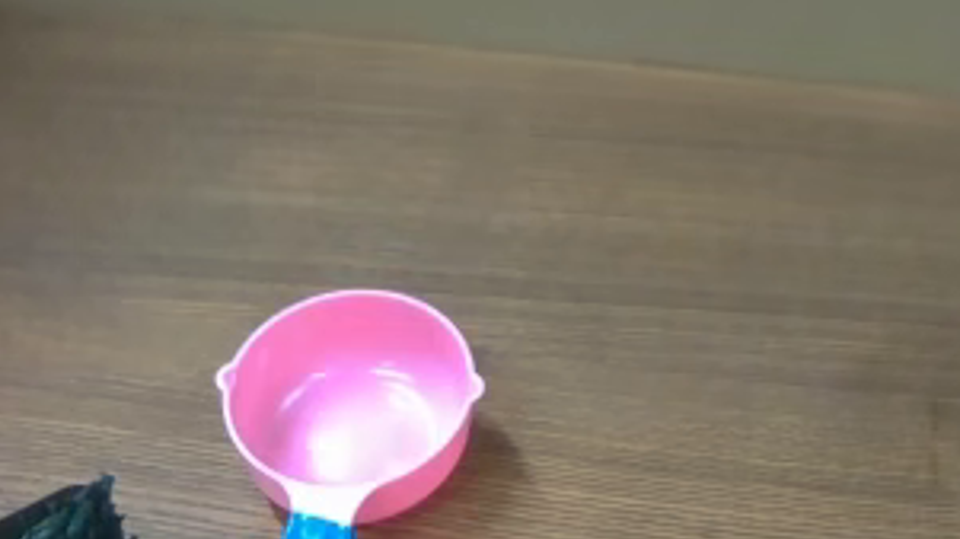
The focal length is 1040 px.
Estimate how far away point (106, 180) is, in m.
0.466
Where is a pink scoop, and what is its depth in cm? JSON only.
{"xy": [352, 387], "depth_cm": 32.8}
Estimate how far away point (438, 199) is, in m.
0.474
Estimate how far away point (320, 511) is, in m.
0.278
